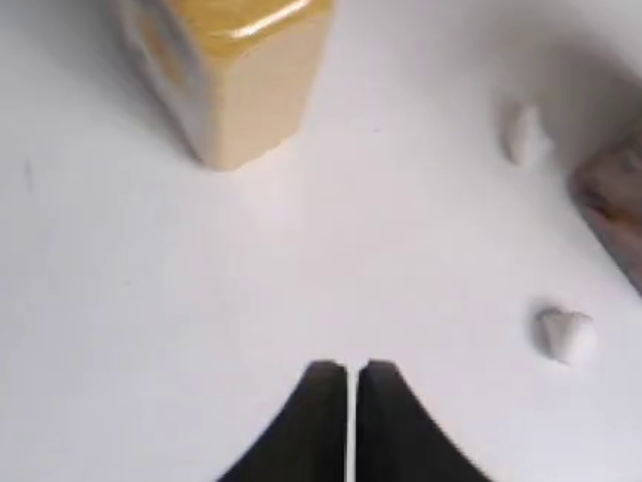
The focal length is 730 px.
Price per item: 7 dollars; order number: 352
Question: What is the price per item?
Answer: The price per item is 7 dollars.

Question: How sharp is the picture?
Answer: Blurry and soft

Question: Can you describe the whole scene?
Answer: A pale, mostly empty surface has a tan and yellow block-like object at the upper left and a brown object cut off by the right edge. Two small whitish pieces lie on the right side, and two dark gripper fingers reach in from the bottom.

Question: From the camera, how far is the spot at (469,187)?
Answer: about 15 in

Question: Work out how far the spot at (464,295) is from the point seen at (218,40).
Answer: about 7 in

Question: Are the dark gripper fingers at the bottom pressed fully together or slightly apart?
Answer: Slightly apart

